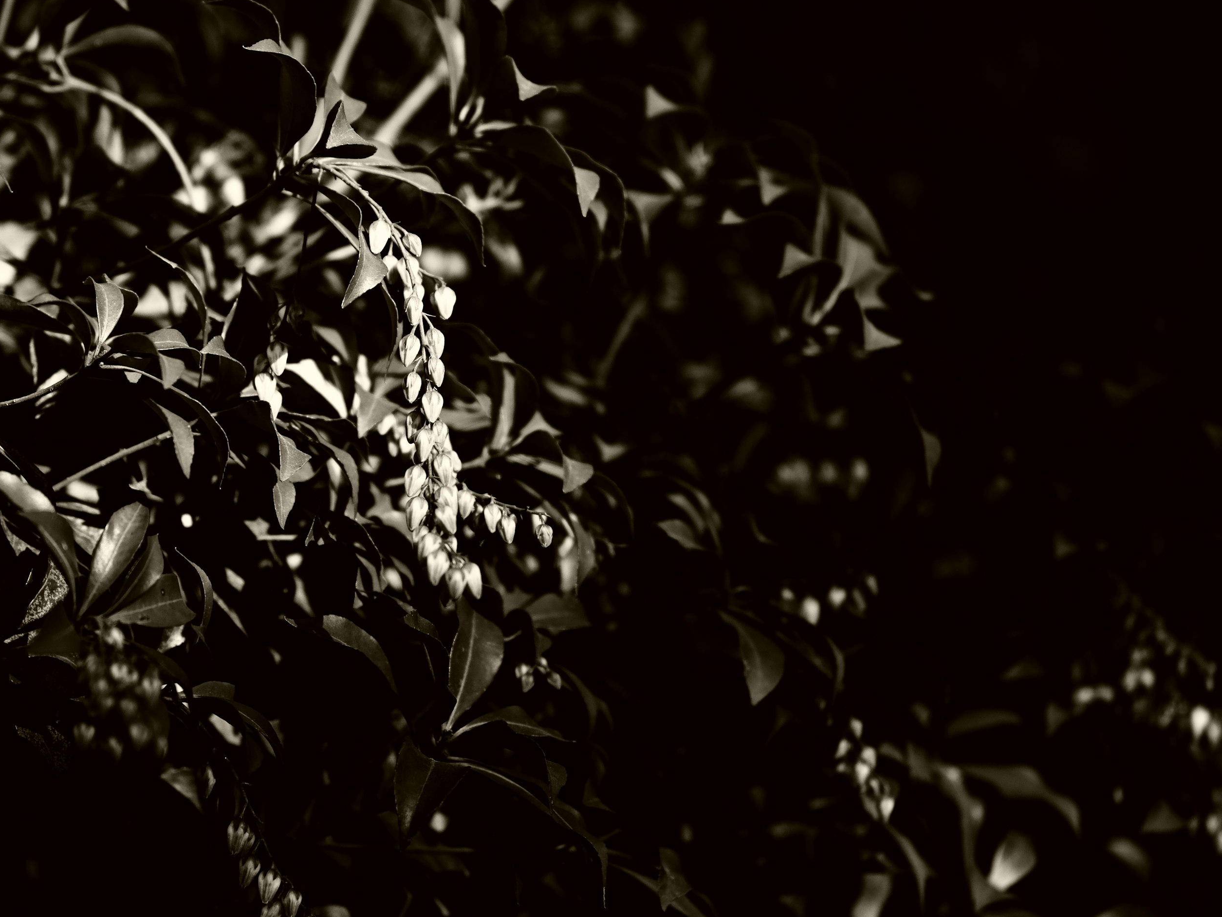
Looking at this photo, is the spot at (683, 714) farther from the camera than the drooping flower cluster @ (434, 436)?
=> yes
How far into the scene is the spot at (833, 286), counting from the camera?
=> The depth is 620 mm.
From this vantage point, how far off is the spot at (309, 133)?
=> 484 mm or so.
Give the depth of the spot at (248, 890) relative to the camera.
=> Estimated at 466 mm.
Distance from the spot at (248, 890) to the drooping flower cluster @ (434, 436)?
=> About 133 mm.
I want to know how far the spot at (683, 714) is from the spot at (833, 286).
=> Estimated: 165 mm.
